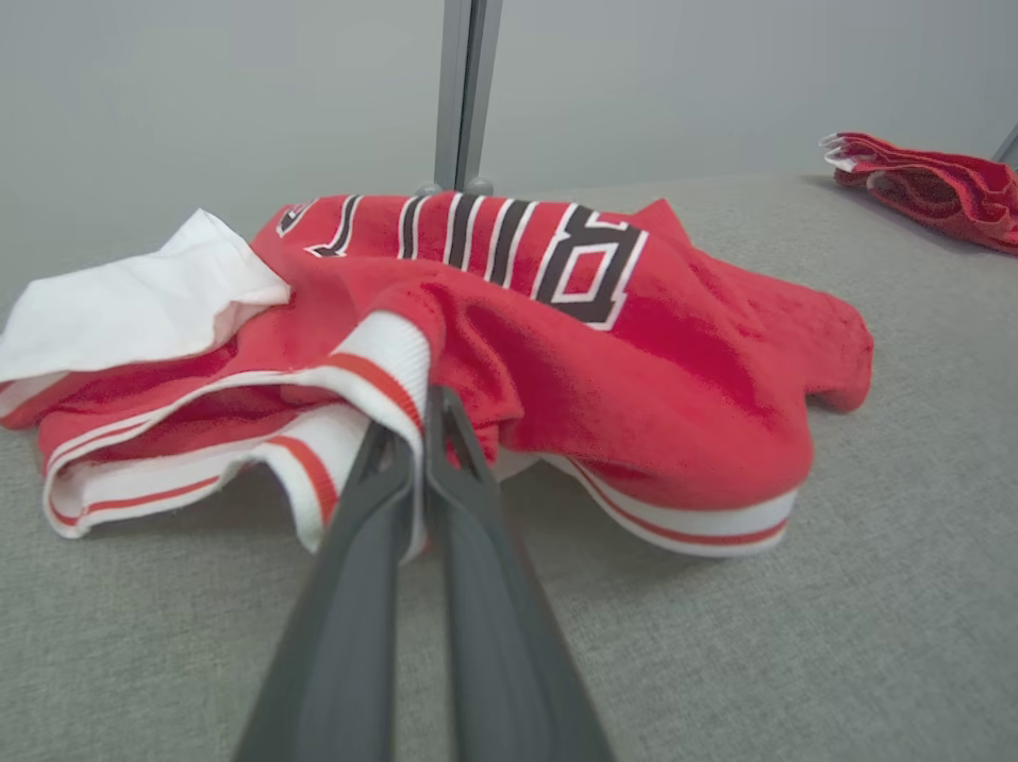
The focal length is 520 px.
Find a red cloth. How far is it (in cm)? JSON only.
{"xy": [974, 196], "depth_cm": 33.5}
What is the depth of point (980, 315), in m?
0.303
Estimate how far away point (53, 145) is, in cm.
50.1
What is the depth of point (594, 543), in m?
0.181
